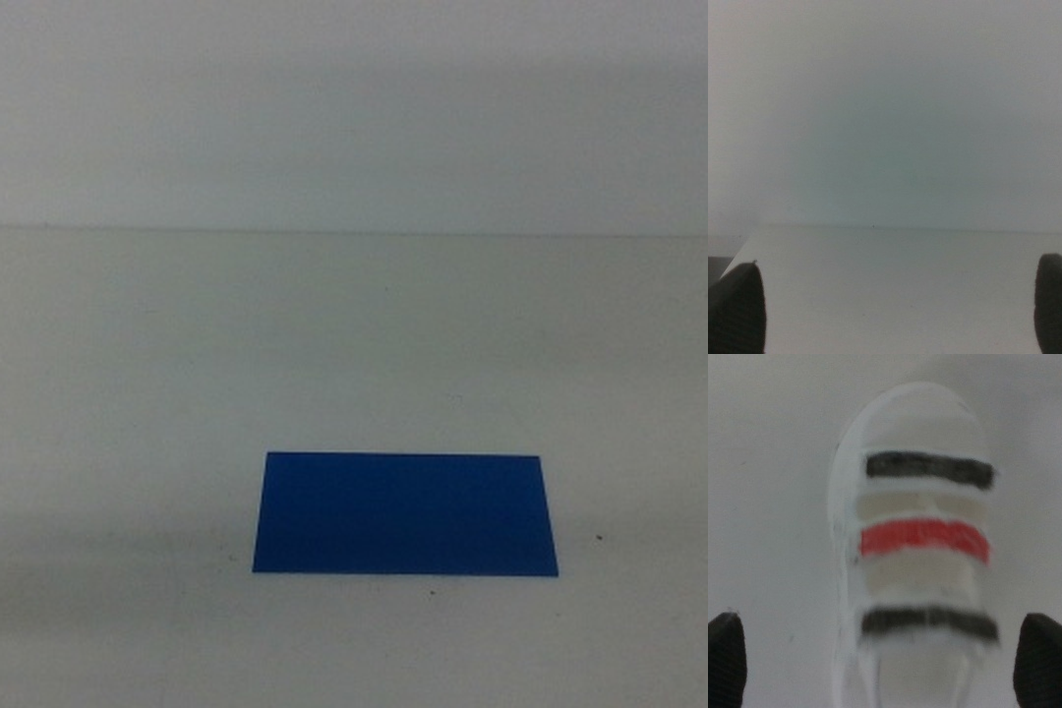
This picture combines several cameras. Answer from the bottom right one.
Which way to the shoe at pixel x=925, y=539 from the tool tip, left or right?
Right
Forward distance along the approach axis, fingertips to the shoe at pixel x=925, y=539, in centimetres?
Approximately 2.8 centimetres
